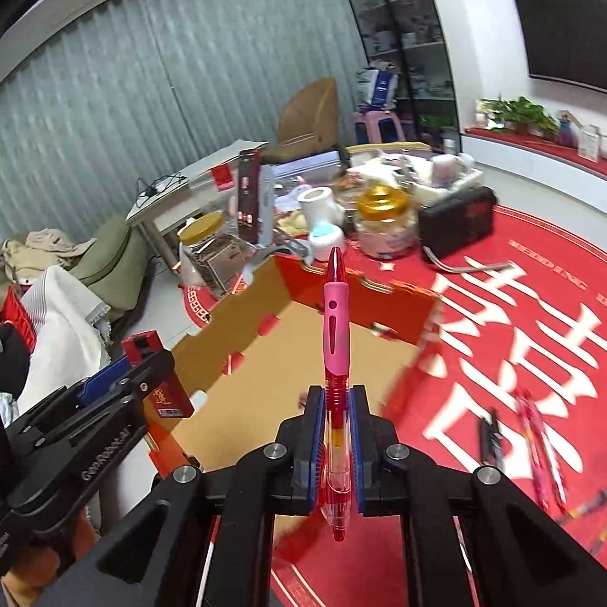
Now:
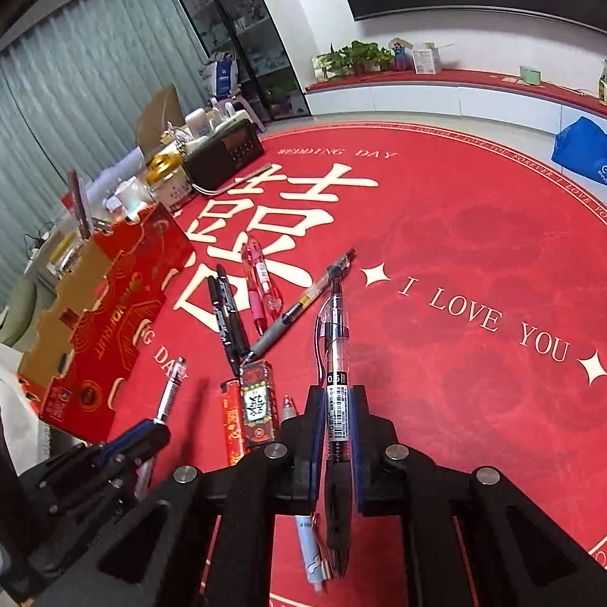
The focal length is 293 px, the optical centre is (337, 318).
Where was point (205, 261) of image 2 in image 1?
[461, 381]
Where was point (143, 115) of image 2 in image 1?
[293, 100]
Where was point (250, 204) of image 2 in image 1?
[505, 318]
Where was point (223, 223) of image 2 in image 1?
[475, 330]
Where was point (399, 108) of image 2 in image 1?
[554, 185]
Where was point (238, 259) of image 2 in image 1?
[510, 404]
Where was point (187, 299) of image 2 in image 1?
[445, 431]
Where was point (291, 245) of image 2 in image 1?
[564, 412]
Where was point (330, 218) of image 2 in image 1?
[594, 392]
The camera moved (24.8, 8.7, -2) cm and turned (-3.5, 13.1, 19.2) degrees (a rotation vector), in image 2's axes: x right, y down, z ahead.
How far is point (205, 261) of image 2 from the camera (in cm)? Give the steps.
Same point in image 1: (461, 381)
Lens distortion: too large to triangulate
Estimated depth ≈ 34.2 cm
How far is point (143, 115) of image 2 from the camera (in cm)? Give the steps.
Same point in image 1: (293, 100)
Lens distortion: too large to triangulate
Estimated depth ≈ 131.9 cm
